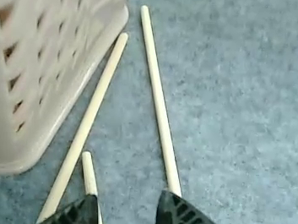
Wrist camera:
The spot at (241,92) lies at roughly 10 in from the camera.
The spot at (128,166) and the spot at (201,63) sit about 4 in from each other.
The photo places the spot at (201,63) at a depth of 11 in.
